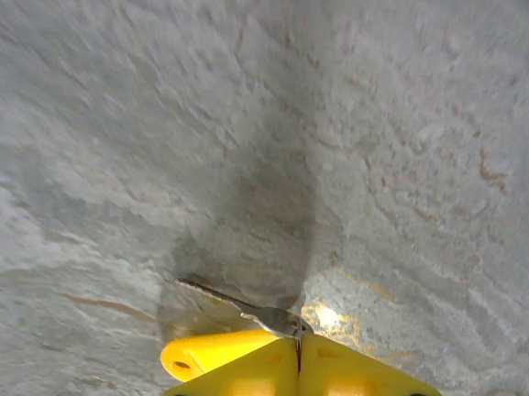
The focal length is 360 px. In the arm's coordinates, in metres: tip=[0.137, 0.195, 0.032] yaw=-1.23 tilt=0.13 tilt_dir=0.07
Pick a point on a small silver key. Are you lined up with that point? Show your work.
Small silver key: pixel (248, 313)
Where the gripper would land: (295, 313)
Gap right in the picture ≈ -0.015 m
Gap up in the picture ≈ 0.001 m
Picture right, in the arm's axes = (cos(yaw), sin(yaw)) = (cos(-1.23), sin(-1.23)) = (0.334, -0.942)
Picture up, in the arm's axes = (-sin(yaw), cos(yaw)) = (0.942, 0.334)
Move = gap right × picture right + gap up × picture up = -0.015 × (0.334, -0.942) + 0.001 × (0.942, 0.334) = (-0.004, 0.014) m
Goal = tip + move = (0.137, 0.195) + (-0.004, 0.014) = (0.133, 0.209) m
Length of the move = √((-0.004)² + 0.014²) = 0.015 m
Lined up (within 0.02 m)? 0.015 < 0.02, so yes
